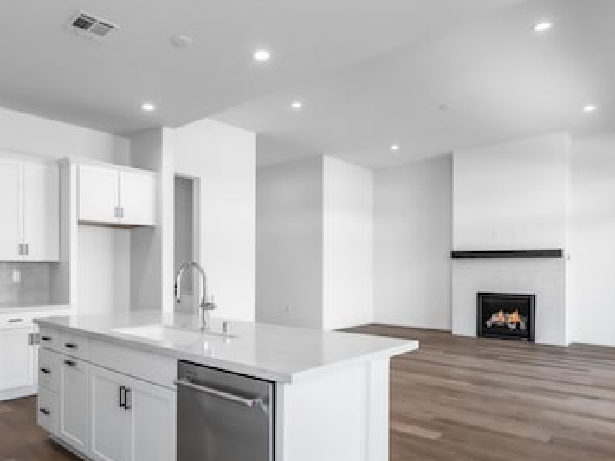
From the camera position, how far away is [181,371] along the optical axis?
2016 millimetres

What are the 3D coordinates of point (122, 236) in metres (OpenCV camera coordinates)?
(-2.22, 0.08, 5.54)

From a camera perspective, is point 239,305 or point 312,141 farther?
point 312,141

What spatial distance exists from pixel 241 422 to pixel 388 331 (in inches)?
277

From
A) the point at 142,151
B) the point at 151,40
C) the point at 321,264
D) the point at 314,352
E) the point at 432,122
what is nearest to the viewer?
the point at 314,352

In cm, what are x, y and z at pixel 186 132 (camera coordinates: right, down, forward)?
(-152, -119, 593)

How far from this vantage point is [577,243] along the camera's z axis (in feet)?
25.6

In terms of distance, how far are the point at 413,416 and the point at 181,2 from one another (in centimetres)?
338

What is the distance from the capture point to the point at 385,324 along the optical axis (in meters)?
9.50

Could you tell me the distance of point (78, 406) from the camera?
8.74ft

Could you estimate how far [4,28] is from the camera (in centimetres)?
314

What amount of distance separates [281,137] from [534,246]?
4169 millimetres

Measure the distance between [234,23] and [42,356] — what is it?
256 centimetres

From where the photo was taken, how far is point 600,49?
479cm

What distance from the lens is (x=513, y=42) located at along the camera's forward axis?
456 cm

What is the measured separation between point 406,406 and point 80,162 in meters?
3.80

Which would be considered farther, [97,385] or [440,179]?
[440,179]

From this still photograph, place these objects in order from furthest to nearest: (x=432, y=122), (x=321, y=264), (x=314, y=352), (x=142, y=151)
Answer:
(x=321, y=264), (x=432, y=122), (x=142, y=151), (x=314, y=352)

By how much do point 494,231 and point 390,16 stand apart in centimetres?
563

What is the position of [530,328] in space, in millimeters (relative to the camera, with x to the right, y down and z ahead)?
(3306, 1507, 7659)

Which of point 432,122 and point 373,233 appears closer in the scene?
point 432,122

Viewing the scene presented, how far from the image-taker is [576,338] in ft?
25.4

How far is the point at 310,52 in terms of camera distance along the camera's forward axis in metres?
3.72
